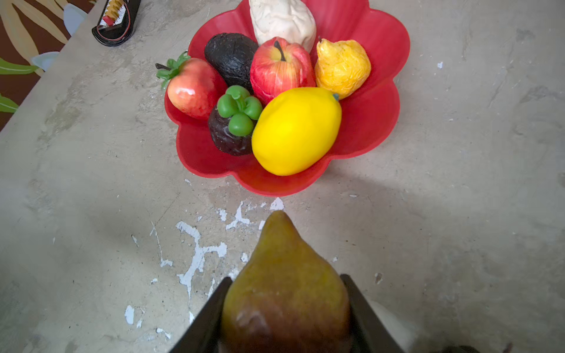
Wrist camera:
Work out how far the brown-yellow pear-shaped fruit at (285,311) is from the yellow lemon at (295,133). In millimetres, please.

About 110 mm apart.

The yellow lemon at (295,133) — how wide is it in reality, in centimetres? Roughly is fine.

Best guess: 8 cm.

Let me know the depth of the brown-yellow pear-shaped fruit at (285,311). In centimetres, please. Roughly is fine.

I'd estimate 7 cm.

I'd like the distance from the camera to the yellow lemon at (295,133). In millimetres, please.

Depth: 149 mm.

